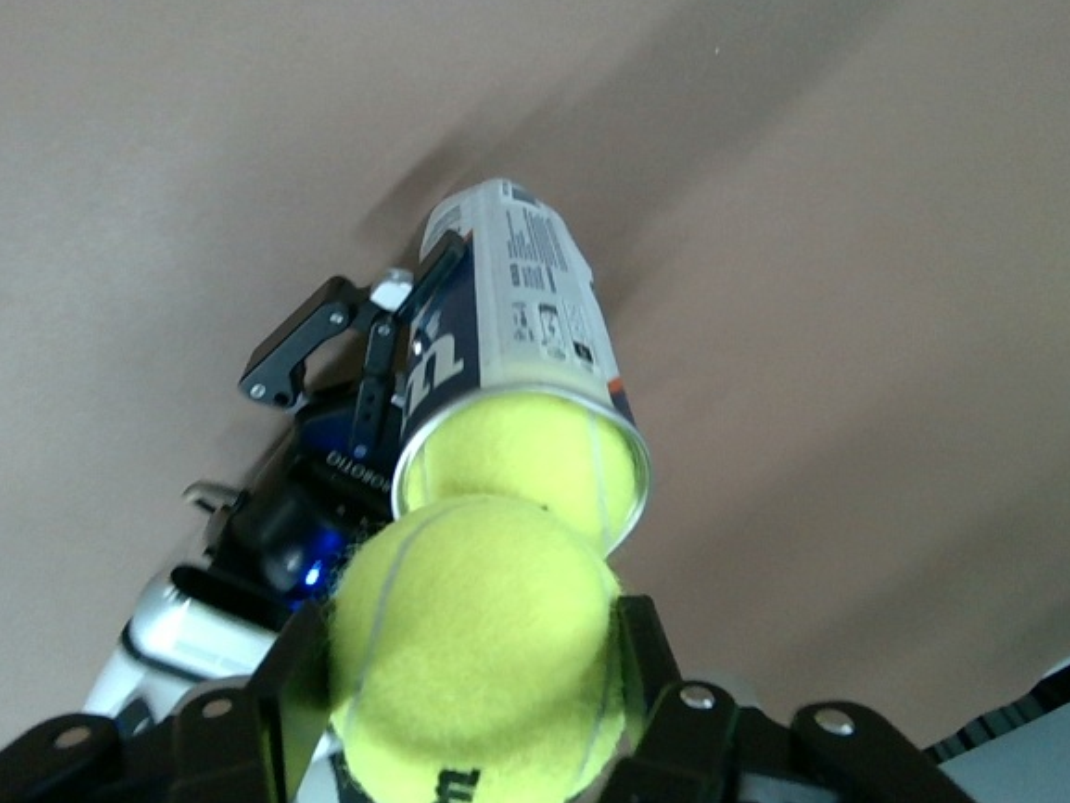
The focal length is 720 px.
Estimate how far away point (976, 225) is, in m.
0.412
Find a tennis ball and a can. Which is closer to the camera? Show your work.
Tennis ball: at (475, 666), depth ≈ 12.8 cm
Can: at (512, 325), depth ≈ 21.9 cm
Depths: 12.8 < 21.9
Answer: tennis ball
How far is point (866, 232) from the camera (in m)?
0.408
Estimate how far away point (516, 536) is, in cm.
14.2
